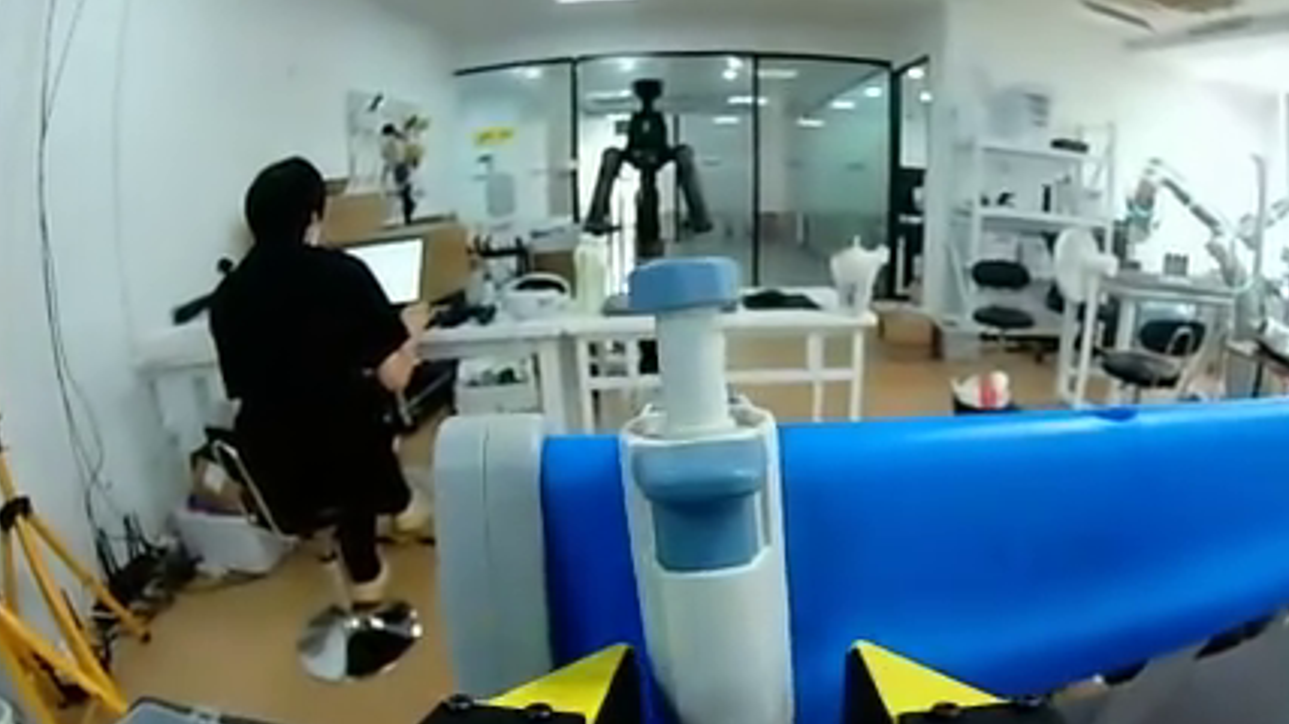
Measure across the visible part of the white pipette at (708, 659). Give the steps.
Real span ≈ 2.2 cm
Opposite edges: (653, 663), (789, 654)
Span in pixels = √((789 - 653)² + (663 - 654)²) = 136 px
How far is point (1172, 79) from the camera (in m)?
3.940
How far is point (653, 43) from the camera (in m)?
4.908
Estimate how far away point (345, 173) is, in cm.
320.8
